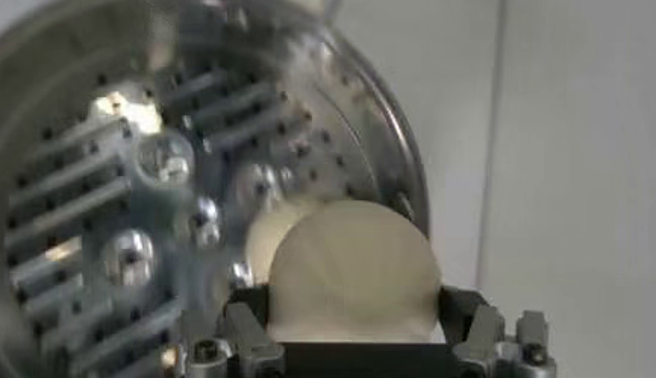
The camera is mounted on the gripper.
Operator: I'd like the distance from the camera to the surface at 337,272.
Options: 229 mm | 108 mm
Robot: 229 mm
Operator: How far is the held baozi @ 355,272 from where the picture was taken?
Options: 229 mm | 72 mm | 129 mm | 408 mm
Robot: 229 mm
Operator: The perforated tray @ 96,246: less than 500 mm from camera?
Options: Yes | No
Robot: Yes
